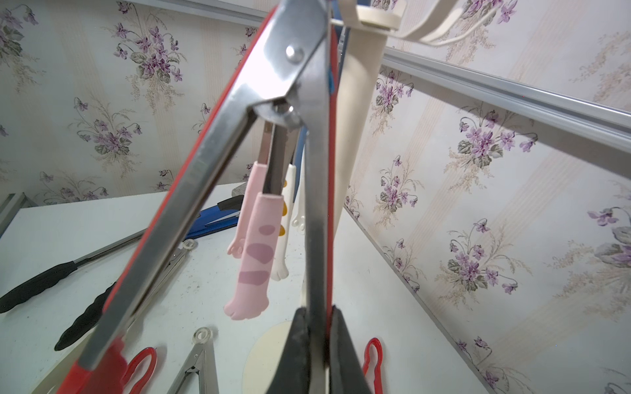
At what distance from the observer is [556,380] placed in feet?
1.092

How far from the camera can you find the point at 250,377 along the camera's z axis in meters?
0.318

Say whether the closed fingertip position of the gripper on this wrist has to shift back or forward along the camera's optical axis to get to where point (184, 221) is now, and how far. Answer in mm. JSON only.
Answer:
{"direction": "back", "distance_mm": 18}

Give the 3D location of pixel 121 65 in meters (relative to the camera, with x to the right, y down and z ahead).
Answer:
(-0.402, -0.248, 0.452)

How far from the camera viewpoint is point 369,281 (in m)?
0.485

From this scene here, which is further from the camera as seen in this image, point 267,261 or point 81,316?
point 81,316

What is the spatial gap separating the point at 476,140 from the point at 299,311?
432 mm

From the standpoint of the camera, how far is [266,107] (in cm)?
7.5

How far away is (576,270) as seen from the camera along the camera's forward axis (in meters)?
0.305

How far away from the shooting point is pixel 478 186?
393 mm

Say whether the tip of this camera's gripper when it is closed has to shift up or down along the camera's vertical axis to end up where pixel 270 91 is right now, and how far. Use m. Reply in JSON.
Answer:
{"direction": "up", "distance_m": 0.083}

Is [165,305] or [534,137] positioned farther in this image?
[165,305]

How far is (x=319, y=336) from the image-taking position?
0.267 ft

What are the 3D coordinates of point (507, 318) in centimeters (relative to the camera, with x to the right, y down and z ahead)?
(32.4, 19.6, 37.7)

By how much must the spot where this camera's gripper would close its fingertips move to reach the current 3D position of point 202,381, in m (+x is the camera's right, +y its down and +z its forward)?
(-0.159, 0.186, 0.207)

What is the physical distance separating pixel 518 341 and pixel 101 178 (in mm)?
922

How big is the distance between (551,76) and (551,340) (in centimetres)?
36.2

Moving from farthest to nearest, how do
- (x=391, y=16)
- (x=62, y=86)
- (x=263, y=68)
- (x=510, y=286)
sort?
(x=62, y=86) → (x=510, y=286) → (x=391, y=16) → (x=263, y=68)

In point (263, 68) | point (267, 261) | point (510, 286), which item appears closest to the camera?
point (263, 68)

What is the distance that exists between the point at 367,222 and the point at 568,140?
410 millimetres

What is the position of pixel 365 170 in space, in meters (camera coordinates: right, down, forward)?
(0.133, -0.066, 0.616)

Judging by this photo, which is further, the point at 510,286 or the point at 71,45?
the point at 71,45

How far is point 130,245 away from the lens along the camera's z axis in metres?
0.436

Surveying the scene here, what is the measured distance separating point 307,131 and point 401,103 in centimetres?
49.0

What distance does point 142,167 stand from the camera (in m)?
0.570

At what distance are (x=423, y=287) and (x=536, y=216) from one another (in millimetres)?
252

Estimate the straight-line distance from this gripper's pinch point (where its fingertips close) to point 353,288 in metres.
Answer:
0.398
